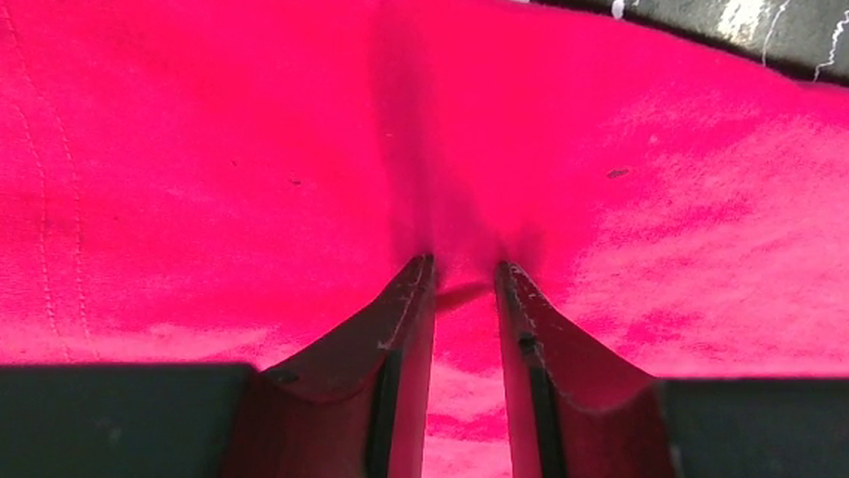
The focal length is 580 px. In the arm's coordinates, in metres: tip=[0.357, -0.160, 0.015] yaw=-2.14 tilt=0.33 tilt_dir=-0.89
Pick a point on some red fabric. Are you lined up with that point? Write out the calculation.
Red fabric: at (245, 121)
Where the gripper would land: (465, 268)
Offset right in the picture ≈ -0.048 m
Offset up in the picture ≈ 0.043 m
Picture right, in the arm's axes = (cos(yaw), sin(yaw)) = (cos(-2.14), sin(-2.14)) = (-0.539, -0.842)
Picture up, in the arm's axes = (-sin(yaw), cos(yaw)) = (0.842, -0.539)
Move = offset right · picture right + offset up · picture up = -0.048 · (-0.539, -0.842) + 0.043 · (0.842, -0.539) = (0.062, 0.017) m
Goal = tip + move = (0.357, -0.160) + (0.062, 0.017) = (0.419, -0.143) m
Length of the move = √(0.062² + 0.017²) = 0.064 m
Lined up (within 0.02 m)? 0.064 ≥ 0.02, so no
